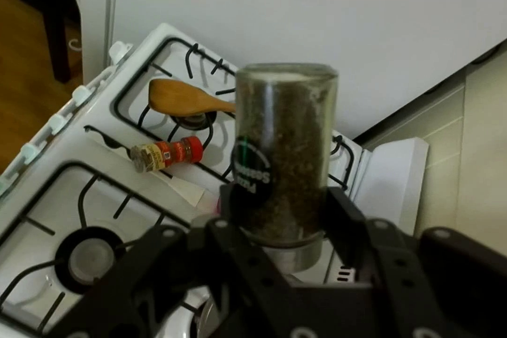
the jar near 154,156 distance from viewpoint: 532 mm.
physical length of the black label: 27 mm.
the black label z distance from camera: 140 mm.
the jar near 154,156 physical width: 40 mm.
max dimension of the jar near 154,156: 117 mm.
